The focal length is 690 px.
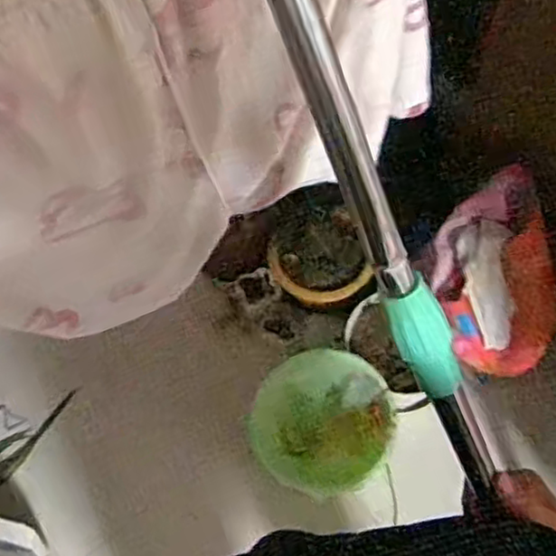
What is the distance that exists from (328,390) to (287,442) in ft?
0.444

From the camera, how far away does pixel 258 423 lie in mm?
1405

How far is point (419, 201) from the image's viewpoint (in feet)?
4.348

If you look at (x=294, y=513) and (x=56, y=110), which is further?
(x=294, y=513)

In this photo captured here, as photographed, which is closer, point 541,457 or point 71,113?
point 71,113

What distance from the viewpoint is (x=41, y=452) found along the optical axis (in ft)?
5.228

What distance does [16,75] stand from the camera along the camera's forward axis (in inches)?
14.51

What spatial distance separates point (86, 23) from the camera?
1.175ft

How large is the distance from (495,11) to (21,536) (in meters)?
1.283

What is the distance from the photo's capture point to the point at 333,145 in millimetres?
307

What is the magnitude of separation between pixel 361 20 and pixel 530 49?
0.822 m

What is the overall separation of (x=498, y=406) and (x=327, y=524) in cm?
44.3

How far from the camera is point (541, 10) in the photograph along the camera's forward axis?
1093 mm

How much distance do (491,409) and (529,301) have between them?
334 mm

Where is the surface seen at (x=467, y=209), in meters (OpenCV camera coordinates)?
(0.336, -0.121, 1.212)

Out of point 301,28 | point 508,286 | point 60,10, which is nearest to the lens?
point 301,28

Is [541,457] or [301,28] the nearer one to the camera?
[301,28]

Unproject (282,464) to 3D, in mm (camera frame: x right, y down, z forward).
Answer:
(9, 376, 1394)

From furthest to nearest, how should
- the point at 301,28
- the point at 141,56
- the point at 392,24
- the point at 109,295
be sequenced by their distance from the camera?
the point at 109,295 > the point at 392,24 > the point at 141,56 > the point at 301,28

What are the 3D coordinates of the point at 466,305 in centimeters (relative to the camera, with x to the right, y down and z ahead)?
(33.2, 4.8, 121.1)

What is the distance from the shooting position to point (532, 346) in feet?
4.178

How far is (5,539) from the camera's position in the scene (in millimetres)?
1283

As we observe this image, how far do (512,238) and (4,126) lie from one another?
1.002 m
